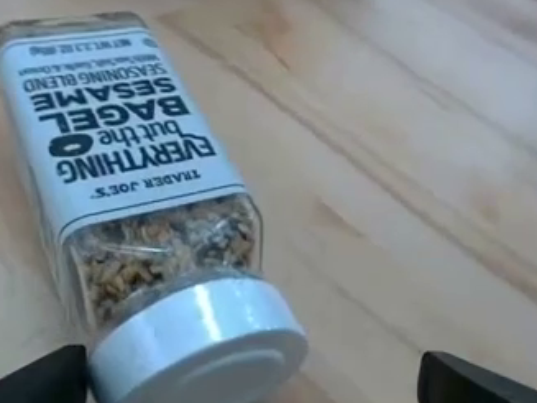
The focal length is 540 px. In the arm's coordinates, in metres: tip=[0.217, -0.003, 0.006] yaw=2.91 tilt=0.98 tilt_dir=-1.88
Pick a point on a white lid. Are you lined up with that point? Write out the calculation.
White lid: pixel (209, 349)
Going straight down, the gripper lands at: (259, 372)
Gap right in the image ≈ -0.012 m
Gap up in the image ≈ -0.003 m
Image right, in the arm's axes = (cos(yaw), sin(yaw)) = (cos(2.91), sin(2.91)) = (-0.973, 0.230)
Image up, in the arm's axes = (-sin(yaw), cos(yaw)) = (-0.230, -0.973)
Move = gap right × image right + gap up × image up = -0.012 × (-0.973, 0.230) + (-0.003) × (-0.230, -0.973) = (0.012, 0.000) m
Goal = tip + move = (0.217, -0.003) + (0.012, 0.000) = (0.229, -0.003) m
Length of the move = √(0.012² + 0.000²) = 0.012 m
Lined up (within 0.02 m)? 0.012 < 0.02, so yes
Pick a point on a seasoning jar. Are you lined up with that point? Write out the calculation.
Seasoning jar: pixel (150, 219)
Going straight down, the gripper lands at: (259, 372)
Gap right in the image ≈ -0.024 m
Gap up in the image ≈ 0.023 m
Image right, in the arm's axes = (cos(yaw), sin(yaw)) = (cos(2.91), sin(2.91)) = (-0.973, 0.230)
Image up, in the arm's axes = (-sin(yaw), cos(yaw)) = (-0.230, -0.973)
Move = gap right × image right + gap up × image up = -0.024 × (-0.973, 0.230) + 0.023 × (-0.230, -0.973) = (0.018, -0.028) m
Goal = tip + move = (0.217, -0.003) + (0.018, -0.028) = (0.235, -0.031) m
Length of the move = √(0.018² + (-0.028)²) = 0.033 m
Lined up (within 0.02 m)? 0.033 ≥ 0.02, so no
